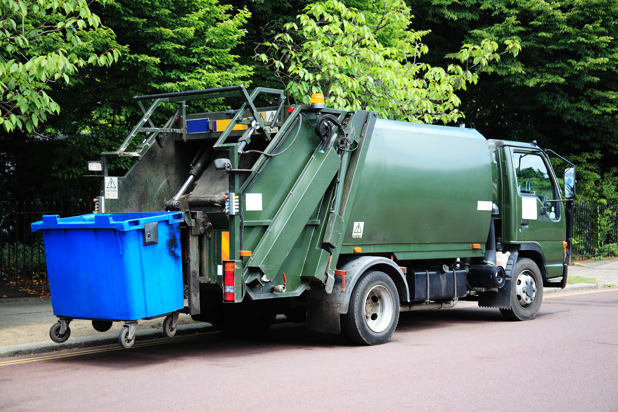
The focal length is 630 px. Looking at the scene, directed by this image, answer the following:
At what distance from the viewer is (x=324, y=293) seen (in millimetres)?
7062

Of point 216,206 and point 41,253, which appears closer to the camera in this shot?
point 216,206

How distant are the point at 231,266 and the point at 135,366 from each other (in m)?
1.40

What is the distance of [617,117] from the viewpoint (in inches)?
788

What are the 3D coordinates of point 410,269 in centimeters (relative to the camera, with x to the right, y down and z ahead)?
(131, 82, 823)

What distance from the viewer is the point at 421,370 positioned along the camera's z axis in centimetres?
599

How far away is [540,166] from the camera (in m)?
9.85

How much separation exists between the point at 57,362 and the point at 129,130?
596cm

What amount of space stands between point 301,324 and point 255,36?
28.5 ft

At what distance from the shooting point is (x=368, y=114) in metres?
7.49

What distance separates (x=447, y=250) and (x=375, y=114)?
7.40 feet

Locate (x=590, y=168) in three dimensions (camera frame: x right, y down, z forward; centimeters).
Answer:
(924, -122, 2083)

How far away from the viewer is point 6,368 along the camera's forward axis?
6.32m

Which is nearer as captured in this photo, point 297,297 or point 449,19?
point 297,297

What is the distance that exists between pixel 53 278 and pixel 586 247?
1797cm

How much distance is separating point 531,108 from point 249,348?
16.6 meters

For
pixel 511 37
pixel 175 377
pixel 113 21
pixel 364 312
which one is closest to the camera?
pixel 175 377

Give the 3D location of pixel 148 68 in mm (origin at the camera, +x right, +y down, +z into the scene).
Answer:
(-2710, -2330, 10727)

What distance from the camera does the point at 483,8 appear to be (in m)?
19.3

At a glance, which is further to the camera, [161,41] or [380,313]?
[161,41]

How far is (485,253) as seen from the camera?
927 centimetres

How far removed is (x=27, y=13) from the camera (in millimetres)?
8352

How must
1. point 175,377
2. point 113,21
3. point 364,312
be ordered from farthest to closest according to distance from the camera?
point 113,21
point 364,312
point 175,377
